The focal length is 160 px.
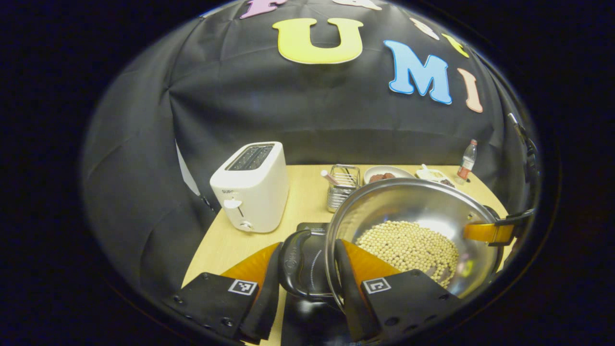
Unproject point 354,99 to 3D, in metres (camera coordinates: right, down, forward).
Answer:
(0.160, -0.295, 0.451)

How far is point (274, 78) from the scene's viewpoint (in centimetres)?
40.4

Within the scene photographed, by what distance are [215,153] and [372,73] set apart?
0.713 meters

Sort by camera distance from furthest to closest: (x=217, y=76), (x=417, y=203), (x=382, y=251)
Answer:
(x=217, y=76) > (x=417, y=203) > (x=382, y=251)

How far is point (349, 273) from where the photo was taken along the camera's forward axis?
7.8cm

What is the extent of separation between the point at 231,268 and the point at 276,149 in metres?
0.322

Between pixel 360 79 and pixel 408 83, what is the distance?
203 millimetres

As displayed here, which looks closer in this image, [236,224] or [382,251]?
[382,251]

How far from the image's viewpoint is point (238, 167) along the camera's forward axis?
29.3cm

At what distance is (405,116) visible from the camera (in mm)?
469

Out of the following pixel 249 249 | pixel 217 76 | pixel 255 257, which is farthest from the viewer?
pixel 217 76

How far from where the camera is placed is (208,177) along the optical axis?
2.140 ft

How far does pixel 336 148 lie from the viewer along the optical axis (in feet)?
1.893

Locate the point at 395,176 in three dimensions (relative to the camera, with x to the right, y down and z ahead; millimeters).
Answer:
(334, 5, 517)

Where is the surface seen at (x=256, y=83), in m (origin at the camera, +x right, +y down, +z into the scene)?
(-0.173, -0.353, 0.411)

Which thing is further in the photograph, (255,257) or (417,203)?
(417,203)

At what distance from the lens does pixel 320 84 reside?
1.384 feet

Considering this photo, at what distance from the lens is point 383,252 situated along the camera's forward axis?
16.3 cm

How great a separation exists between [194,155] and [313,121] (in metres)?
0.565

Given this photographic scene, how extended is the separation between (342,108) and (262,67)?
1.069 ft

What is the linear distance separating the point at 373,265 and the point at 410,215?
175 millimetres

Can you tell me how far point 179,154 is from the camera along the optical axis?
0.548m

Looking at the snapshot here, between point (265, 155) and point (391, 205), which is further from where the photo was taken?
point (265, 155)
